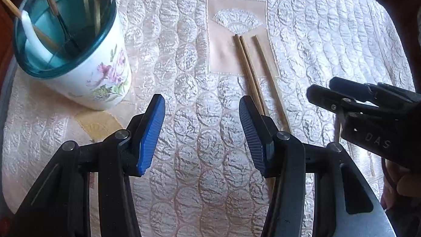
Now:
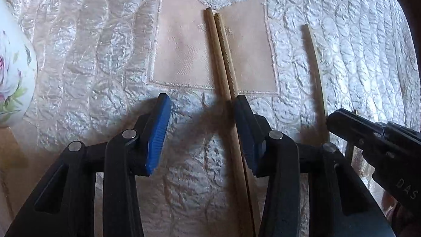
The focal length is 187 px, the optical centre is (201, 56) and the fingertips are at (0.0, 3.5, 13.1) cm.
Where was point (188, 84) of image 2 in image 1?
[229, 73]
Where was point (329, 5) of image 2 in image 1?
[312, 22]
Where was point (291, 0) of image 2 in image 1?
[284, 24]
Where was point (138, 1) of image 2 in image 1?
[195, 33]
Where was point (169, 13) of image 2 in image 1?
[214, 38]
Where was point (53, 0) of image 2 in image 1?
[136, 32]
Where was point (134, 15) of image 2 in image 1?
[195, 40]
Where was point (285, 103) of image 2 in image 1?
[284, 81]
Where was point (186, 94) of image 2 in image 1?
[229, 78]
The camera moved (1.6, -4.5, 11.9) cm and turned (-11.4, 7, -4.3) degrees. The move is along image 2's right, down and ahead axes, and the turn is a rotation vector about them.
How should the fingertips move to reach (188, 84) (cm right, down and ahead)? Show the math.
Match in image 1: (229, 73)
Lens distortion: small
With the camera's turn undone = (229, 73) rotated by (11.4, -7, 4.3) degrees = (206, 37)
Disparity in y = 37 - 84 = -47 px
Pixels from centre = 37 - 56 = -19 px
Depth = (focal length * move down - pixels from centre * move ahead) / disparity = (187 * (-4.5) - (-19) * 11.9) / (-47) = (-841.5 - (-226.1)) / (-47) = -615.4 / (-47) = 13.1 cm
Right of the camera = (x - centre x) * depth / focal length = (188 - 201) * 13.1 / 187 = -0.9 cm
Down from the camera = (y - centre y) * depth / focal length = (84 - 56) * 13.1 / 187 = 2.0 cm
Offset = (right, down, depth) - fingertips = (-0.9, 2.0, 13.1) - (0.0, 3.5, 13.1) = (-0.9, -1.5, 0.0) cm
Would closing now pinch that exact spot? maybe
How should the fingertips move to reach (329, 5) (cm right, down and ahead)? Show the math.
Match in image 1: (312, 22)
Lens distortion: too large to triangulate
Depth by eye ≈ 18.2 cm
Right of the camera ≈ 15.6 cm
Down from the camera ≈ -6.1 cm
Offset = (right, down, depth) - fingertips = (15.6, -6.1, 18.2) - (0.0, 3.5, 13.1) = (15.6, -9.6, 5.1) cm
Would closing now pinch that exact spot? no
